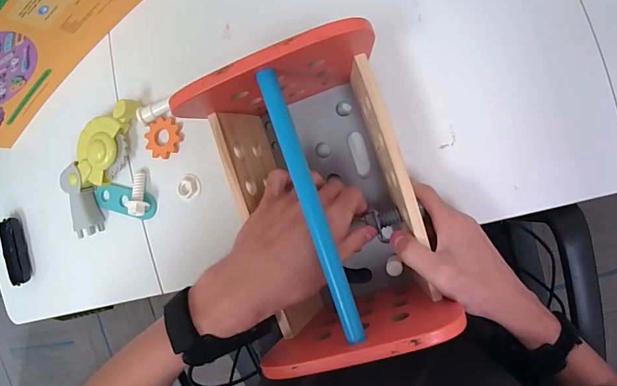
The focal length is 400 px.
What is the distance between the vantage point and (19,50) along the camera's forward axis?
408 millimetres

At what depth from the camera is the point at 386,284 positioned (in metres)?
0.41

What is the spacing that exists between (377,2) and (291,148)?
0.782ft

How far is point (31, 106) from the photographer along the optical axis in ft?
1.71

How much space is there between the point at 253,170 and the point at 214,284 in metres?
0.13

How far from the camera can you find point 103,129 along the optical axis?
0.47 meters

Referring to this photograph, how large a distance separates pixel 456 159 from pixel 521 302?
0.17m

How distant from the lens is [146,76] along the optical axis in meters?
0.49

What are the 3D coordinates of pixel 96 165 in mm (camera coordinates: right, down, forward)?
(-277, -43, 477)

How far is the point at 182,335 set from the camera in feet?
0.92

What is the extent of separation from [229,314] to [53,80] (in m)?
0.48

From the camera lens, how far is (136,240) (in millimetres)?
507

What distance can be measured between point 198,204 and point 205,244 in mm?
51

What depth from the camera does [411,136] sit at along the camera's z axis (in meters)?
0.42

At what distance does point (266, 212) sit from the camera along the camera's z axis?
0.34 metres

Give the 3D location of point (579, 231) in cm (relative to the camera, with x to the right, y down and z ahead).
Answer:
(30.3, 3.2, 37.7)

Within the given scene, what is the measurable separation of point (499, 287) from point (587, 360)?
0.12 meters

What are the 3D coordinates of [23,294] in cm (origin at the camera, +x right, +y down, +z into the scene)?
(-51.7, 16.2, 57.8)
